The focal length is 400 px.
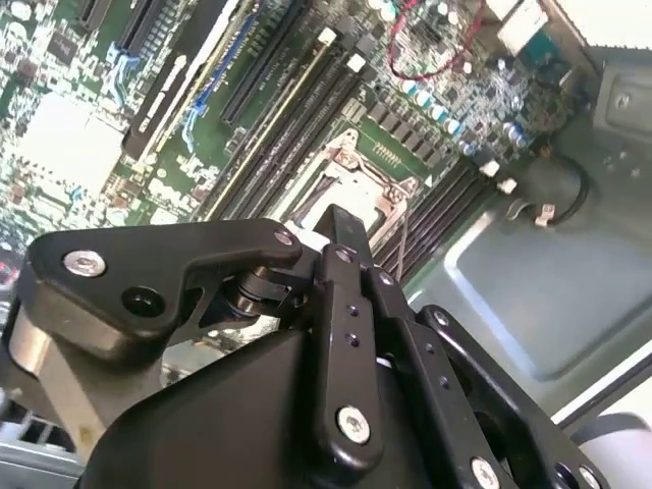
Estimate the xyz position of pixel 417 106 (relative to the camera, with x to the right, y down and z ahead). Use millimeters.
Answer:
(58, -86, 252)

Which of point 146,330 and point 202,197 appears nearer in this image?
point 146,330

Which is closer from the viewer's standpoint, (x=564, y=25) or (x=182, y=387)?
(x=182, y=387)

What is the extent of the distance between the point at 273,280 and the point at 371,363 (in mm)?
38

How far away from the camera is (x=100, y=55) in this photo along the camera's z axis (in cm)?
21.3

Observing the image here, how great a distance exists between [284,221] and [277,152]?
4.7 centimetres

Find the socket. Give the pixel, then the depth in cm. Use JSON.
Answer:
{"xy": [357, 177], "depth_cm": 26.2}

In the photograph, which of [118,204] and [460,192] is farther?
[460,192]

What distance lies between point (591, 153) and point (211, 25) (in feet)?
0.756

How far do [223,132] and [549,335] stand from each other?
0.219 meters

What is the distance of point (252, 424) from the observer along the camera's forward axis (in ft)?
0.209

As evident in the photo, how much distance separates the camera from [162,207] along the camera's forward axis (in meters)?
0.259

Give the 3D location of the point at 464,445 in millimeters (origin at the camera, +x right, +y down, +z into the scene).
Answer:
(24, 35, 68)

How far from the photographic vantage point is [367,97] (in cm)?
24.5

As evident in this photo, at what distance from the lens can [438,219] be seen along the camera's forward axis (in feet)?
0.965

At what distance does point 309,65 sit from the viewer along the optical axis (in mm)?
229

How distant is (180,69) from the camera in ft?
0.528

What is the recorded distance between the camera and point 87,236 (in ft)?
0.243
